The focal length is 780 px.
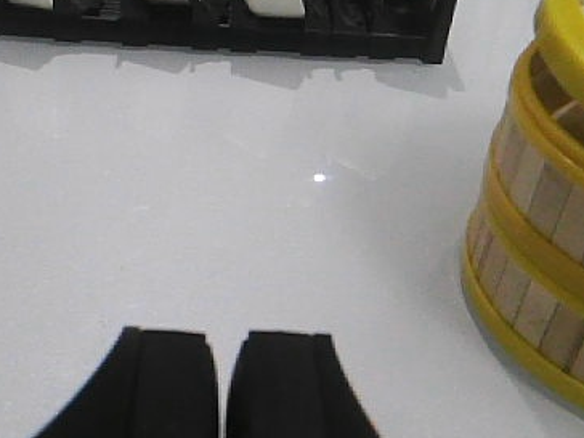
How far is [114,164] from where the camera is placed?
533mm

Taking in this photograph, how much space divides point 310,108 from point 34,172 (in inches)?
8.55

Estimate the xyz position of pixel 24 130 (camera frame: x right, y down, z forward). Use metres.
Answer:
(-0.193, -0.064, 0.554)

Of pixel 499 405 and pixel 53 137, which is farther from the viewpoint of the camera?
pixel 53 137

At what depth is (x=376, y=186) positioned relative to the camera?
54.2 centimetres

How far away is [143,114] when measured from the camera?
58.5cm

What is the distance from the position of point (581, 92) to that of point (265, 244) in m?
0.206

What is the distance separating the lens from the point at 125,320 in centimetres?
42.5

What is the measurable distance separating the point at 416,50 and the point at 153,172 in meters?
0.273

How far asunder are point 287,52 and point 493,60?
0.178m

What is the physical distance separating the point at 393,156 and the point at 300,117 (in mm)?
79

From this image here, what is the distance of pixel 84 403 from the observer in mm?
93

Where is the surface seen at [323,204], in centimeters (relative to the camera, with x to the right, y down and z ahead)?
(2.0, -1.0, 52.1)

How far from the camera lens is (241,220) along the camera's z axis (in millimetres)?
500

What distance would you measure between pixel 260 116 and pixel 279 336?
49.1cm

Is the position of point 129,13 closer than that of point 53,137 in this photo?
No

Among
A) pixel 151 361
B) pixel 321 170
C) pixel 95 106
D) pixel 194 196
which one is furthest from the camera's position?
pixel 95 106

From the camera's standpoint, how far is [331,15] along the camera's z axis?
2.265 ft

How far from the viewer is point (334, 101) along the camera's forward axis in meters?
0.624

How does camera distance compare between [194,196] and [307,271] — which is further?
[194,196]

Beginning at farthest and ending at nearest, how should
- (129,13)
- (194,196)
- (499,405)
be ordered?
(129,13) → (194,196) → (499,405)

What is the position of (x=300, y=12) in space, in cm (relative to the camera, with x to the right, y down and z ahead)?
(0.7, -17.4, 66.2)

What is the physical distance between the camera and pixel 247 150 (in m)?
0.563
